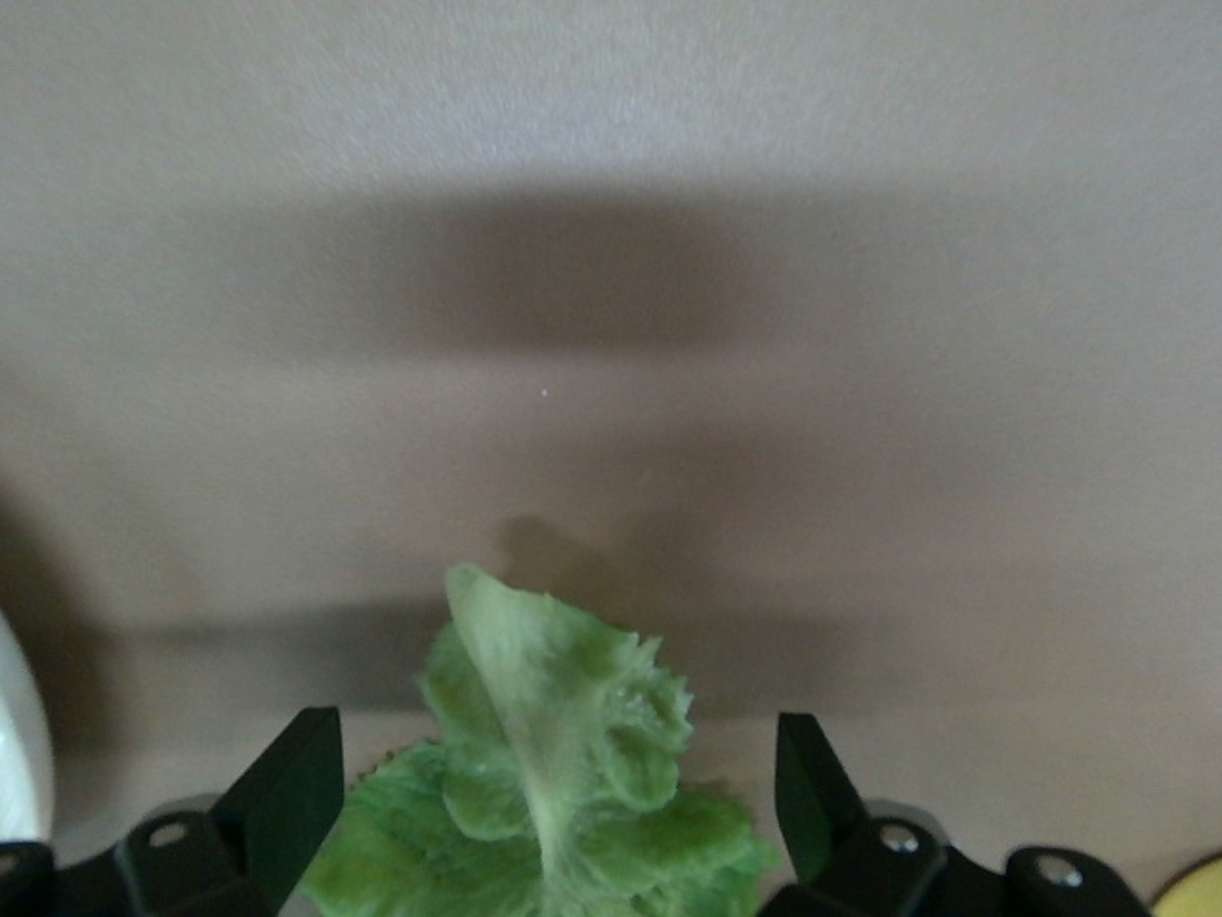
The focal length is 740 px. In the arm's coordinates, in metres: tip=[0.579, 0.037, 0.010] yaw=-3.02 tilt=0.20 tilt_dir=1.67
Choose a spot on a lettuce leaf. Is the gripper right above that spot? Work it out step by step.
Lettuce leaf: pixel (545, 807)
Spot straight below the gripper: (567, 730)
Error right in the picture ≈ -0.005 m
Error up in the picture ≈ -0.016 m
Picture right, in the arm's axes = (cos(yaw), sin(yaw)) = (cos(-3.02), sin(-3.02)) = (-0.993, -0.121)
Picture up, in the arm's axes = (-sin(yaw), cos(yaw)) = (0.121, -0.993)
Move = error right · picture right + error up · picture up = -0.005 · (-0.993, -0.121) + (-0.016) · (0.121, -0.993) = (0.003, 0.016) m
Goal = tip + move = (0.579, 0.037) + (0.003, 0.016) = (0.582, 0.053) m
Distance to move = √(0.003² + 0.016²) = 0.016 m
Lined up (within 0.02 m)? 0.016 < 0.02, so yes
